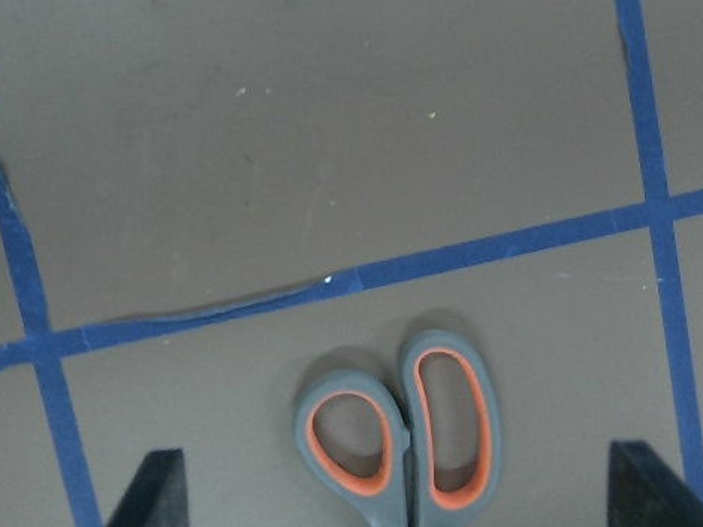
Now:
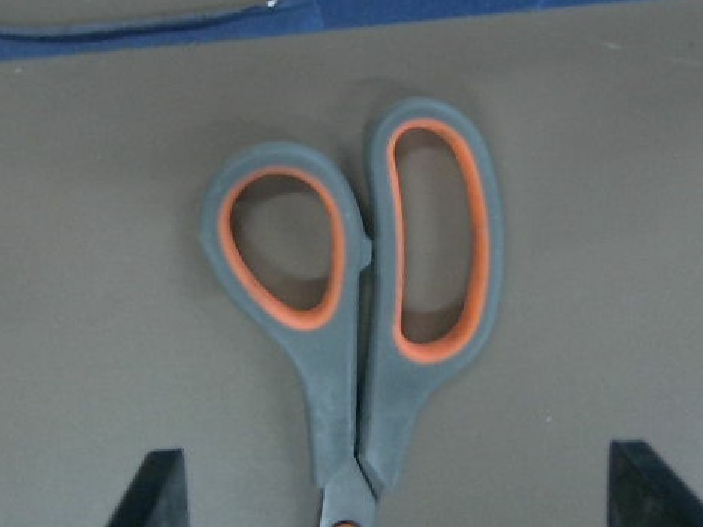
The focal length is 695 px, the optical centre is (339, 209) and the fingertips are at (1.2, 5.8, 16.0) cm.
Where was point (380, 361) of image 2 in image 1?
[423, 511]
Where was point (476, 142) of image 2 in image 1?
[474, 358]
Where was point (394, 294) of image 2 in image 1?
[427, 464]
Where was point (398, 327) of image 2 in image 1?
[433, 485]
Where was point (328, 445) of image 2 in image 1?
out of view
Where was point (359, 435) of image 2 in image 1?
out of view
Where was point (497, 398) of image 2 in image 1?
[508, 523]
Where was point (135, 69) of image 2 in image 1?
[241, 332]
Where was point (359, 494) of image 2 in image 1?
out of view
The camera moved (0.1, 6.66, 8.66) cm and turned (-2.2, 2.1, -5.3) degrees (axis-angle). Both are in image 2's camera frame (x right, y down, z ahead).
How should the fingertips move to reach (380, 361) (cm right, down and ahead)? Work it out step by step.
Same point in image 1: (423, 511)
Lens distortion: small
Without the rotation = (423, 511) rotated by (2.2, -2.1, 5.3) degrees = (370, 484)
Parallax in y = 484 - 361 = 123 px
Pixels from centre = 484 - 209 = 275 px
Depth = (focal length * move down - pixels from centre * move ahead) / parallax = (695 * 6.66 - 275 * 8.66) / 123 = (4628.7 - 2381.5) / 123 = 2247.2 / 123 = 18.3 cm
Right of the camera = (x - centre x) * depth / focal length = (380 - 339) * 18.3 / 695 = 1.1 cm
Down from the camera = (y - centre y) * depth / focal length = (361 - 209) * 18.3 / 695 = 4.0 cm
From the fingertips = (right, down, depth) - fingertips = (1.1, 4.0, 18.3) - (1.2, 5.8, 16.0) = (-0.1, -1.8, 2.3) cm
Between the fingers? no
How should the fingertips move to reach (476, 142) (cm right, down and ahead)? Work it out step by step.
Same point in image 1: (474, 358)
Lens distortion: small
Without the rotation = (474, 358) rotated by (2.2, -2.1, 5.3) degrees = (434, 340)
Parallax in y = 340 - 142 = 198 px
Pixels from centre = 340 - 209 = 131 px
Depth = (focal length * move down - pixels from centre * move ahead) / parallax = (695 * 6.66 - 131 * 8.66) / 198 = (4628.7 - 1134.46) / 198 = 3494.24 / 198 = 17.6 cm
Right of the camera = (x - centre x) * depth / focal length = (476 - 339) * 17.6 / 695 = 3.5 cm
Down from the camera = (y - centre y) * depth / focal length = (142 - 209) * 17.6 / 695 = -1.7 cm
From the fingertips = (right, down, depth) - fingertips = (3.5, -1.7, 17.6) - (1.2, 5.8, 16.0) = (2.3, -7.5, 1.6) cm
Between the fingers? no
